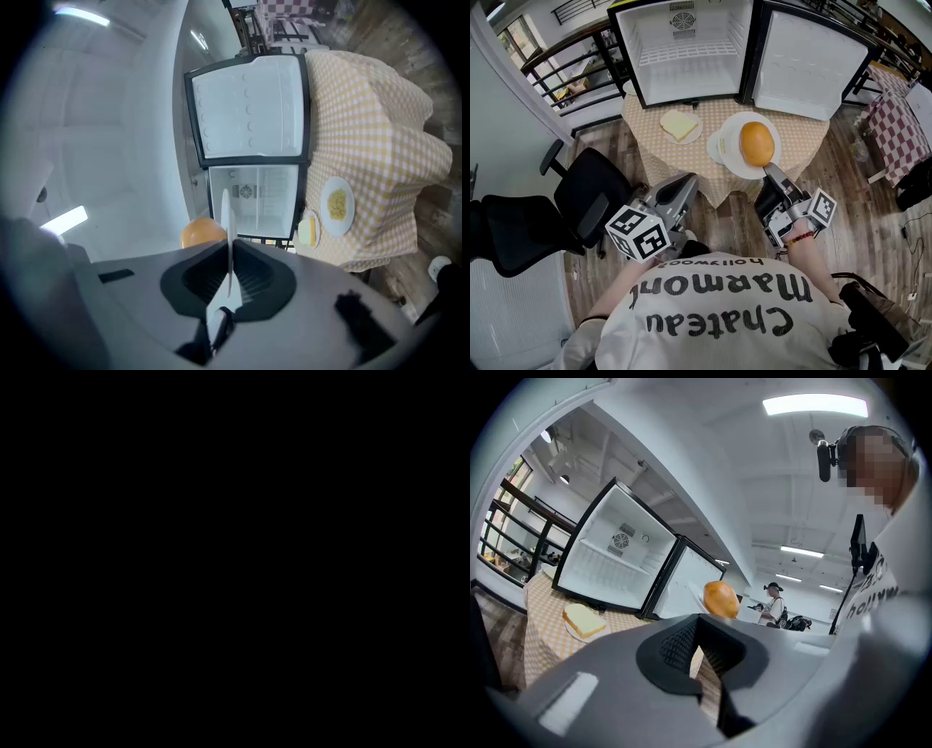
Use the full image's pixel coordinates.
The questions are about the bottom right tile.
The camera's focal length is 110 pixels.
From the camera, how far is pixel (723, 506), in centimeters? 215.3cm
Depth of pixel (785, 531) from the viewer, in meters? 2.911m
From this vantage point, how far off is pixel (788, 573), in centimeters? 472.3cm
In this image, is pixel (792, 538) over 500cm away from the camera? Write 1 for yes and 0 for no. 0
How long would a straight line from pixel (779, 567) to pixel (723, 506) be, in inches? 179.0in
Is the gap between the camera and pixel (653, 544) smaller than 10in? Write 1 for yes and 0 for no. 0
